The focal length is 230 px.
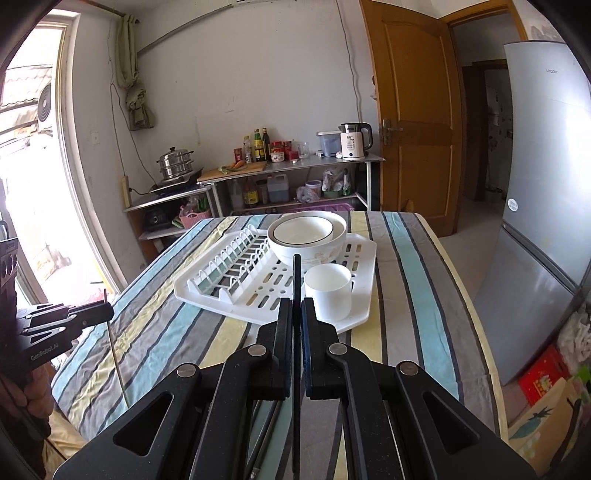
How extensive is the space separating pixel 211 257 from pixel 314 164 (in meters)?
1.006

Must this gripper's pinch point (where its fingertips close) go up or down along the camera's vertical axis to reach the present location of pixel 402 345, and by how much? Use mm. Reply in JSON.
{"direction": "down", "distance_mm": 100}

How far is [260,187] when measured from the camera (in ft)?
5.571

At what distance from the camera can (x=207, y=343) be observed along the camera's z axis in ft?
1.041

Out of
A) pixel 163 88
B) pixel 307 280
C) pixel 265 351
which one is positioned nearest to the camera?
pixel 265 351

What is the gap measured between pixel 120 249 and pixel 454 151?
262.2 centimetres

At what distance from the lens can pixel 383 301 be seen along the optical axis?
35.2 cm

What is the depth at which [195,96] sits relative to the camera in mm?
1399

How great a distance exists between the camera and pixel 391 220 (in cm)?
59.6

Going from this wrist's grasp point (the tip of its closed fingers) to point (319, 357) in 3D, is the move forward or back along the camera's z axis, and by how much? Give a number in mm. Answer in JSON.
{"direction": "back", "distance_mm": 53}

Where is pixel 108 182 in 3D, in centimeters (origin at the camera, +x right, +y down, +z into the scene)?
(-127.2, -45.0, 112.3)

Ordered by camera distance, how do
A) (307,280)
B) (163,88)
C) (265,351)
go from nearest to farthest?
(265,351) < (307,280) < (163,88)

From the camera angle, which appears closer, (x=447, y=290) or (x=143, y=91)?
(x=447, y=290)

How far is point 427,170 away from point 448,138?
0.339 m

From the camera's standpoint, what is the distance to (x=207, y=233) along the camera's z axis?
67.7 centimetres

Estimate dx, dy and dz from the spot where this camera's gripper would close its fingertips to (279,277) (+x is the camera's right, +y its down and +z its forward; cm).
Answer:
(-2.8, 2.1, 31.1)

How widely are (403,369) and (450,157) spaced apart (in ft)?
6.300

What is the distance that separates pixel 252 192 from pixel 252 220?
3.461 ft

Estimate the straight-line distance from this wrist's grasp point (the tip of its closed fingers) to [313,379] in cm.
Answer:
6.3

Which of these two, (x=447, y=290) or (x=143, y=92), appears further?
(x=143, y=92)

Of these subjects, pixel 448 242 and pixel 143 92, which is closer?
pixel 143 92

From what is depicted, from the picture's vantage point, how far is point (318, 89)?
143.4 centimetres

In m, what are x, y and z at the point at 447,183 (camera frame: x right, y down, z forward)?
(1.241, -0.525, 1.482)

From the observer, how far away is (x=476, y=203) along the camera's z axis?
7.647 ft

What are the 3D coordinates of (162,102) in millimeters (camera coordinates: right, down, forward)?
(-1095, -1214, 1376)

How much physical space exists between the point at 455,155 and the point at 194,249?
6.206 ft

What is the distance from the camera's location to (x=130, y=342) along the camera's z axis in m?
0.313
